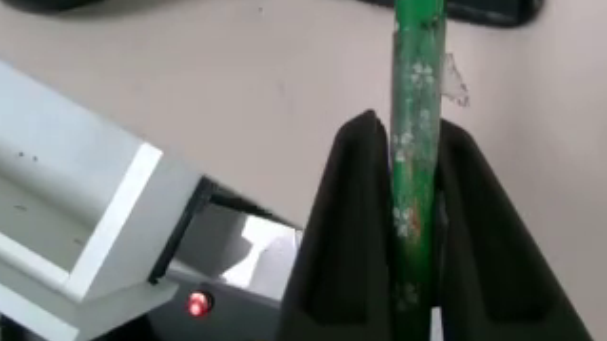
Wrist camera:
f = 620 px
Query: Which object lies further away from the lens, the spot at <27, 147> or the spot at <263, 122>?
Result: the spot at <27, 147>
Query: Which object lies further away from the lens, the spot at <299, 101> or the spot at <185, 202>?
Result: the spot at <185, 202>
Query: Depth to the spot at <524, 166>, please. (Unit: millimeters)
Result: around 178 mm
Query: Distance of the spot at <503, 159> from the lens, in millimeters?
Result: around 178 mm
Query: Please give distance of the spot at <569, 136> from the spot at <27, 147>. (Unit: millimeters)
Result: around 587 mm
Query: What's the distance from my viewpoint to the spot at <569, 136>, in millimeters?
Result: around 176 mm
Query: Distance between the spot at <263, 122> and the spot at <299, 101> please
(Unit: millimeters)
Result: around 12 mm
